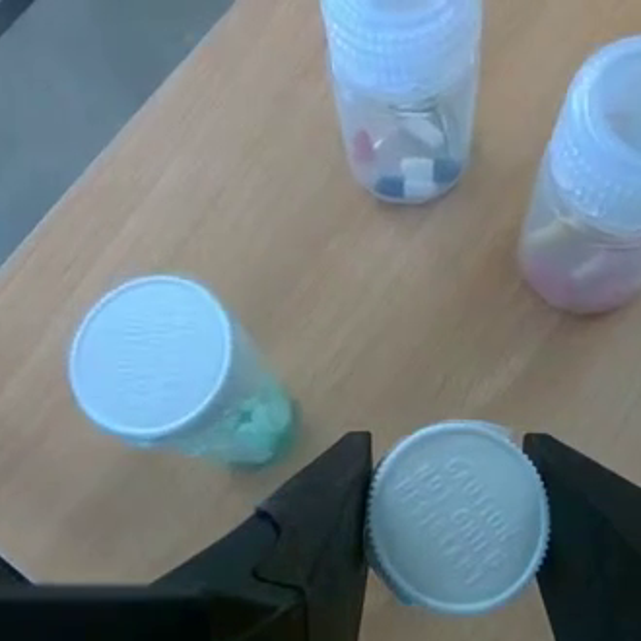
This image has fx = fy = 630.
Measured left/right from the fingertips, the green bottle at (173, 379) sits 1.8 inches to the left.
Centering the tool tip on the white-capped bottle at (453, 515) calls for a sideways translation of 0.1 inches to the left.
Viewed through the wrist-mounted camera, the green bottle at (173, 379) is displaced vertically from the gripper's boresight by 0.7 inches up.
